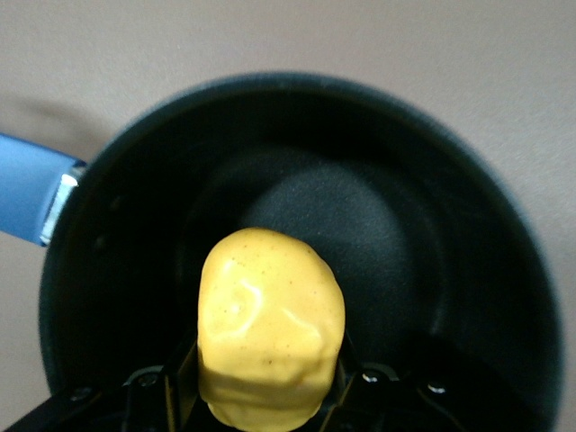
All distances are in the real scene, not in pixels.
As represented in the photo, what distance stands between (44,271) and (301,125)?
0.365ft

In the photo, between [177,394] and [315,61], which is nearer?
[177,394]

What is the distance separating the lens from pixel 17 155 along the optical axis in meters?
0.125

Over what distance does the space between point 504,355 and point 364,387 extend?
5.5 centimetres

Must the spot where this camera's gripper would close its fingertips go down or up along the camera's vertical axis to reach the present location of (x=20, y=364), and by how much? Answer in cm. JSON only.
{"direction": "down", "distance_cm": 3.6}

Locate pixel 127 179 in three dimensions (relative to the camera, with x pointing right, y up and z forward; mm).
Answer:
(-60, 14, 127)

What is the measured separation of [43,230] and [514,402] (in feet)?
0.571

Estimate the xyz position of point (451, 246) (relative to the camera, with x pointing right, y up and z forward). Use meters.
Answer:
(0.077, -0.014, 0.166)

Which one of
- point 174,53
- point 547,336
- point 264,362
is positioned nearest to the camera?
point 547,336

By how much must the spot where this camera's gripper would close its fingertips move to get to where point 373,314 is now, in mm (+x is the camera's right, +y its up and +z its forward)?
(54, 9, 16)

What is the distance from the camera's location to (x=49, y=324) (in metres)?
0.122

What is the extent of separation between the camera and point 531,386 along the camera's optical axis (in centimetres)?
10.8

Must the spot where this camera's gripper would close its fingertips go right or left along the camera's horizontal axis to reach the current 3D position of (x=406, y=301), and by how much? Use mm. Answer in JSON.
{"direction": "right", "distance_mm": 70}

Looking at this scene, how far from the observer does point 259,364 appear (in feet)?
0.415

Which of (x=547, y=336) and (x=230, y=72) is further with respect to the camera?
(x=230, y=72)

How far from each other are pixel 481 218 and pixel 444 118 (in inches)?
2.89

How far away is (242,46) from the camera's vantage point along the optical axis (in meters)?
0.184

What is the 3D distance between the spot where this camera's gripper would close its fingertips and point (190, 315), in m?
0.051

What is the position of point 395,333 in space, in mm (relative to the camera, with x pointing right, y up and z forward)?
(54, -60, 179)

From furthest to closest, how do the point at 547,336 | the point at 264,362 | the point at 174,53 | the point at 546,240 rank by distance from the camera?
the point at 174,53 > the point at 546,240 > the point at 264,362 > the point at 547,336

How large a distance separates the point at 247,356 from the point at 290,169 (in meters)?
0.094

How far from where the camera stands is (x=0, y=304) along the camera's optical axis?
0.731 feet

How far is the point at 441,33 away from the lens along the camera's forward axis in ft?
0.547

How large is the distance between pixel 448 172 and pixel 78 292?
0.456 feet

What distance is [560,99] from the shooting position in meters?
0.161

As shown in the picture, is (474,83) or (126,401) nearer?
(126,401)

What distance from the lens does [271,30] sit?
0.593ft
